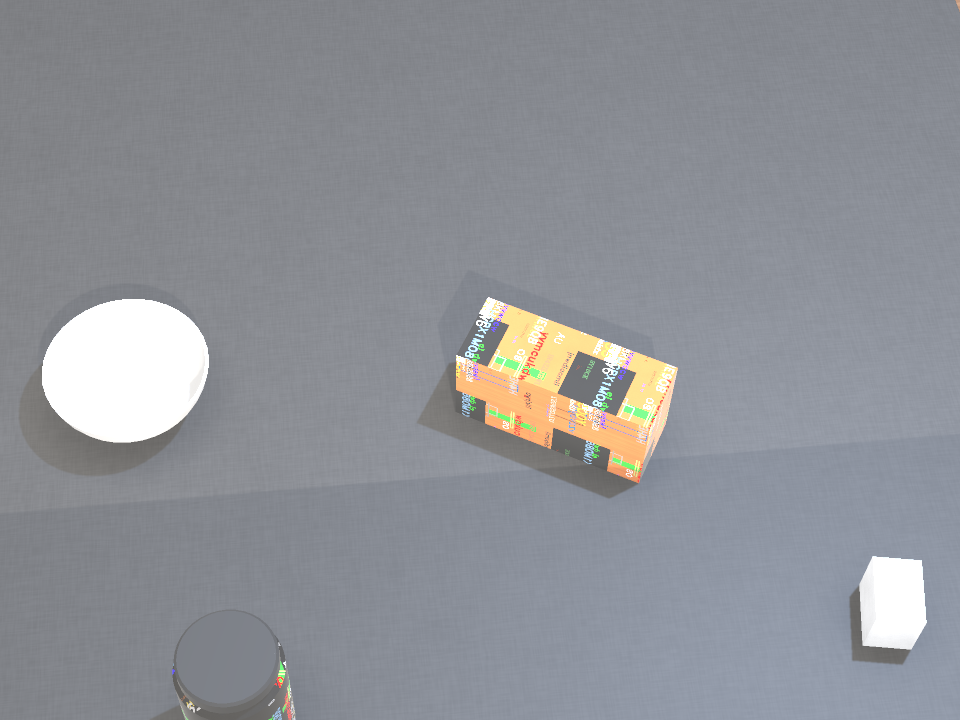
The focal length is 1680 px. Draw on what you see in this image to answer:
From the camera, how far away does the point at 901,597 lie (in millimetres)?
1280

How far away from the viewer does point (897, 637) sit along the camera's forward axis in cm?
129.5

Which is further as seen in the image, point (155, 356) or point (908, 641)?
point (155, 356)

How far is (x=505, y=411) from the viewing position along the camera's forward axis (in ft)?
4.553

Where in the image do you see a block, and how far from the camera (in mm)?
(892, 603), 1277 mm

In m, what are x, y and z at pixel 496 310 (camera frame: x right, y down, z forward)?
(0.013, -0.040, 1.375)

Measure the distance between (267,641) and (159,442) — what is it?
293 mm

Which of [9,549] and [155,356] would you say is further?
[155,356]

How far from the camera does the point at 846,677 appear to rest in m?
1.298

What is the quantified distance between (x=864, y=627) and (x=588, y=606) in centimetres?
21.5

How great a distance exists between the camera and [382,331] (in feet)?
4.815

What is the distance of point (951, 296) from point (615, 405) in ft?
1.219

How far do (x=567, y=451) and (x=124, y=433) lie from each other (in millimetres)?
367

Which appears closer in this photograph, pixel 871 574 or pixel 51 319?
pixel 871 574

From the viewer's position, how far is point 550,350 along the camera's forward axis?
135.4cm

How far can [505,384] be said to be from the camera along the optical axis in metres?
1.355

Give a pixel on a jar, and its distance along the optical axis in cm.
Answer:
(232, 670), 115.2 cm

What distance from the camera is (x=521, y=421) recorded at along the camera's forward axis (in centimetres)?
139.0

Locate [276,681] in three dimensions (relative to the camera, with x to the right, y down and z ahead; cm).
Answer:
(-14.1, 22.3, 116.6)
